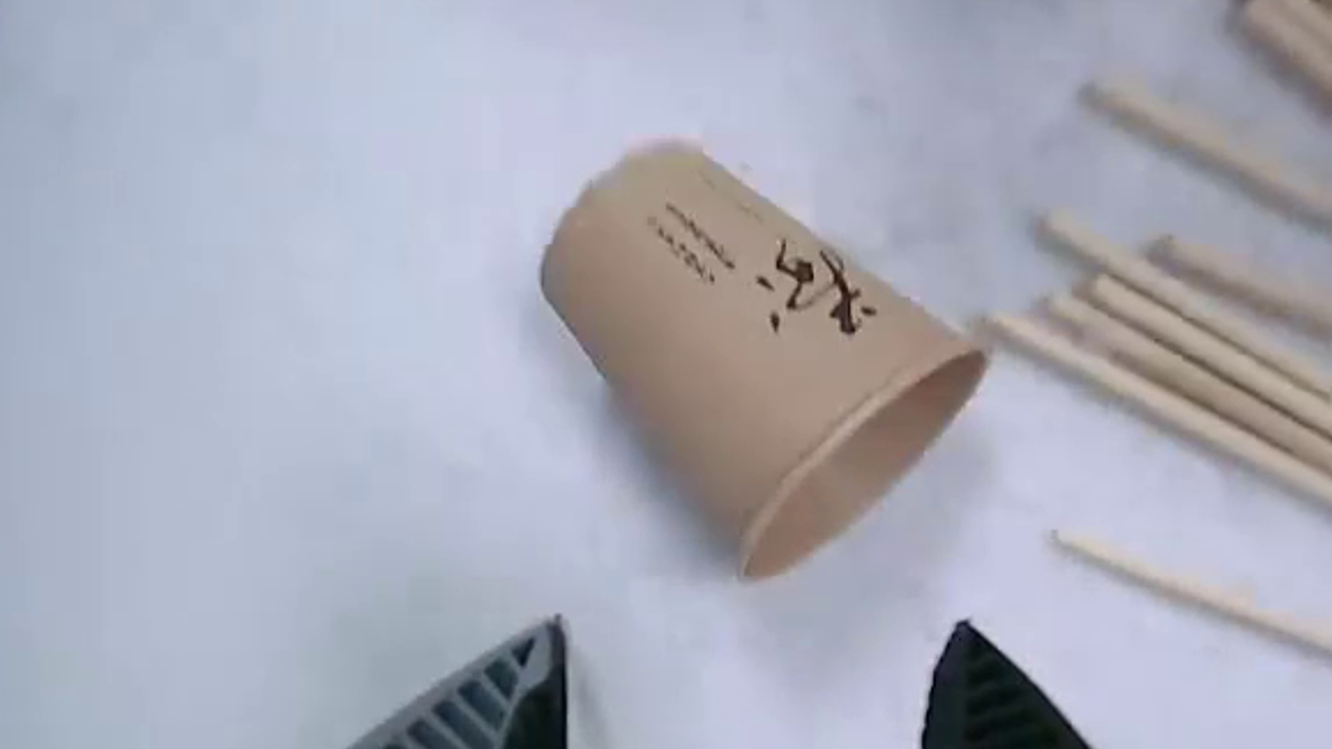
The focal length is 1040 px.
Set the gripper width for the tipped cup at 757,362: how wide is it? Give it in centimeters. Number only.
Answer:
6.1
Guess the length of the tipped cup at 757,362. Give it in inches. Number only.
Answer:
4.1
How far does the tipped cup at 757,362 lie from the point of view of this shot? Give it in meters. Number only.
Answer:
0.210
